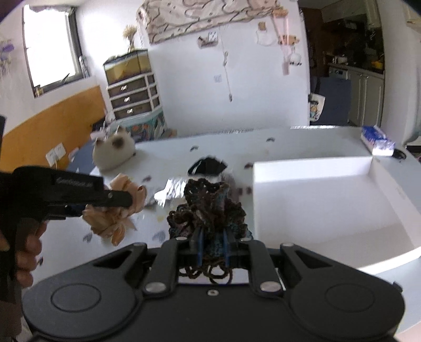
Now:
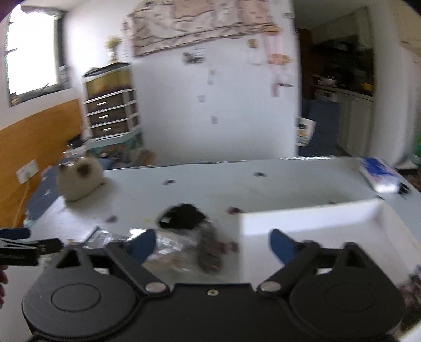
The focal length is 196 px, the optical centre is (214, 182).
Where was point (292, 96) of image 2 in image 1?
[303, 74]
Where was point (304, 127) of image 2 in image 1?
[316, 102]
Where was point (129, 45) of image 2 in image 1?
[145, 33]
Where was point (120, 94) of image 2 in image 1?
[141, 78]
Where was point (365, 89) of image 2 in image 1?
[376, 67]
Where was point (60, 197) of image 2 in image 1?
[96, 168]
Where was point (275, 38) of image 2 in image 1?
[284, 20]
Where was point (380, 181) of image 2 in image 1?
[376, 146]
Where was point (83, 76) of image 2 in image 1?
[103, 65]
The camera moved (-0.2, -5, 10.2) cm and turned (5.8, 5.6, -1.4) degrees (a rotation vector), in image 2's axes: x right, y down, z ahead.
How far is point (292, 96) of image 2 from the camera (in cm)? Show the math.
Same point in image 1: (303, 74)
Lens distortion: too large to triangulate
Estimated depth ≈ 120.3 cm
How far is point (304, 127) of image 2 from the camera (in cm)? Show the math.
Same point in image 1: (316, 102)
Lens distortion: too large to triangulate
Estimated depth ≈ 135.0 cm
